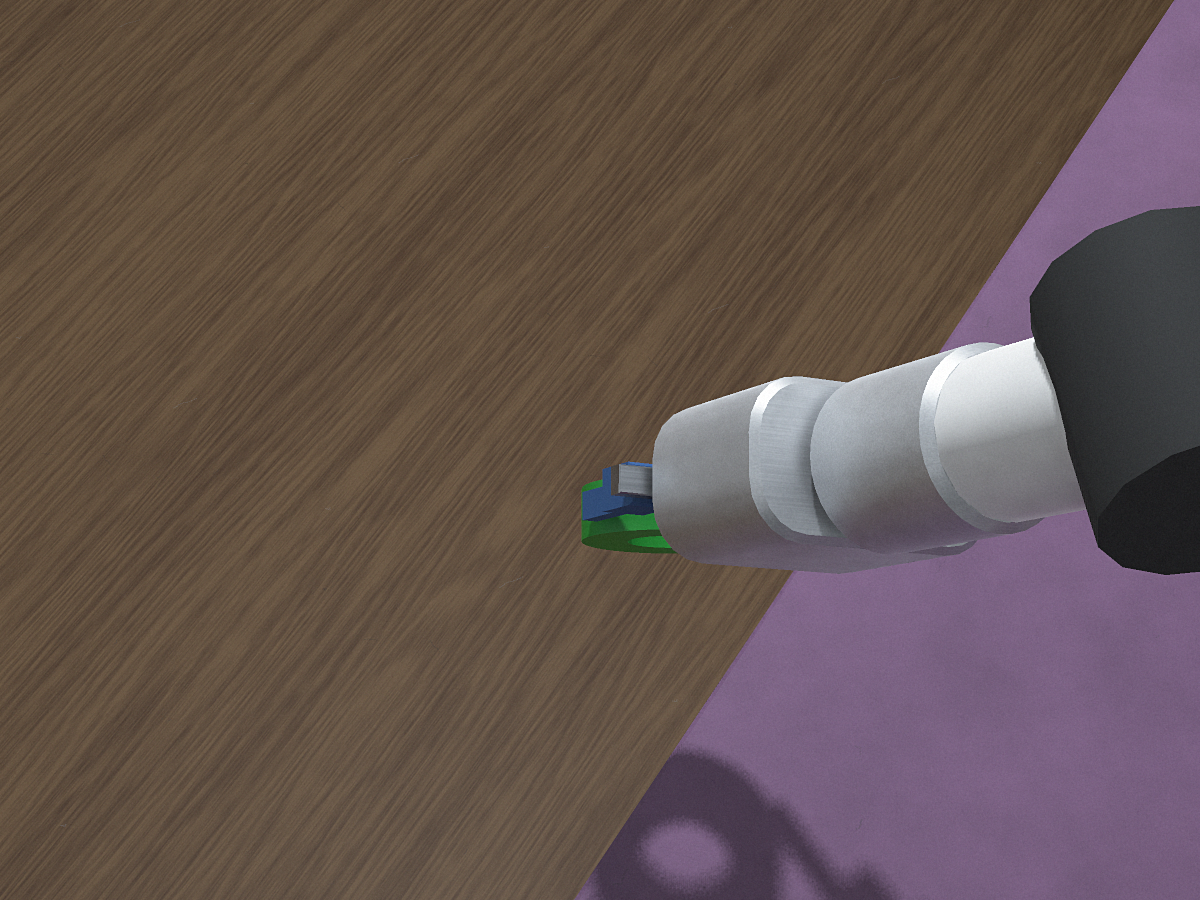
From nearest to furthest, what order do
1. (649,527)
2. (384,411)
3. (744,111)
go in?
(649,527) → (384,411) → (744,111)

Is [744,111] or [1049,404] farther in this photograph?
[744,111]

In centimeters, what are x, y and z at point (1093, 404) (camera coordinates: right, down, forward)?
(12.1, -1.1, 50.3)

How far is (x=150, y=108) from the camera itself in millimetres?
2138

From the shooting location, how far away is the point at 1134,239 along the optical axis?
0.51 m

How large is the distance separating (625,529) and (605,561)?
112.7 cm

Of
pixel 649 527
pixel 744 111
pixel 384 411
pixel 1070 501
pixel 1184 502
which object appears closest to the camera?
pixel 1184 502

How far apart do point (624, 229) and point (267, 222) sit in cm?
35.6

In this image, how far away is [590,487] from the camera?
72.2 cm

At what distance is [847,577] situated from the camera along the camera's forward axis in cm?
85.3

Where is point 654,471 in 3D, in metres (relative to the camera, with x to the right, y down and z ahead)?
(0.017, 0.007, 0.658)

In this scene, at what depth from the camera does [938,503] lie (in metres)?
0.57

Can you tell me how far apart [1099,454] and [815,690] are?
339mm

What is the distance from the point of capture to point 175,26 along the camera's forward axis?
7.241 ft

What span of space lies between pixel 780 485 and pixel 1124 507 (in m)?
0.14

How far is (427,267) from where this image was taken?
2021 mm

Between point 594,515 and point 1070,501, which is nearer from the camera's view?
point 1070,501

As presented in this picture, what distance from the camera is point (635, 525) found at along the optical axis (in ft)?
2.31

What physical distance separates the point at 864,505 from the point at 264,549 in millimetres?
1294

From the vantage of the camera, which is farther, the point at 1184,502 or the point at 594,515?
the point at 594,515

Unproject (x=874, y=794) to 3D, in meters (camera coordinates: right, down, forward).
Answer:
(0.106, 0.133, 0.797)

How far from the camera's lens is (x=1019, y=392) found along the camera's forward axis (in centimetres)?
54.0

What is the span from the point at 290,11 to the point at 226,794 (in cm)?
92.1
